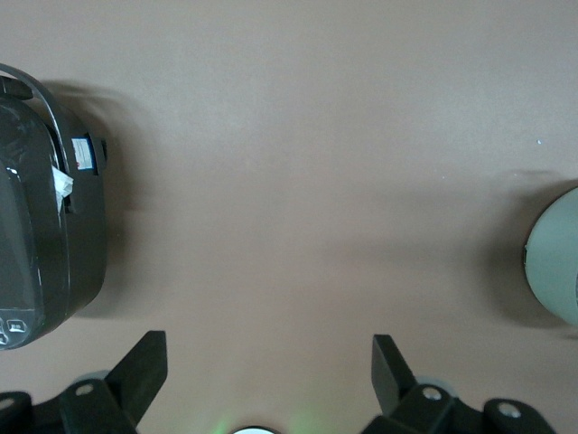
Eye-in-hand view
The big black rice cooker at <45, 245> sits 17.7 inches from the camera.
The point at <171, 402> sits 27.2 inches from the camera.
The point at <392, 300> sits 24.7 inches from the camera.
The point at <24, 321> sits 18.0 inches from the camera.
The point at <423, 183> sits 22.9 inches from the camera.
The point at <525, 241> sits 23.5 inches from the camera.
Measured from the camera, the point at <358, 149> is 22.6 inches away.
